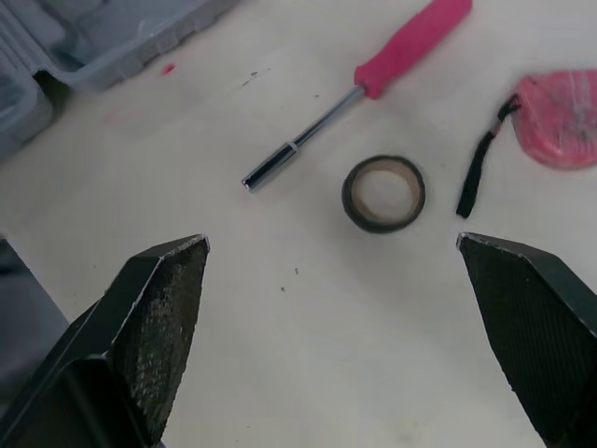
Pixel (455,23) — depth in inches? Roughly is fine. 9 inches
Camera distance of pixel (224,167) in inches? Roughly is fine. 8 inches
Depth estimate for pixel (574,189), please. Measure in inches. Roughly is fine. 8 inches
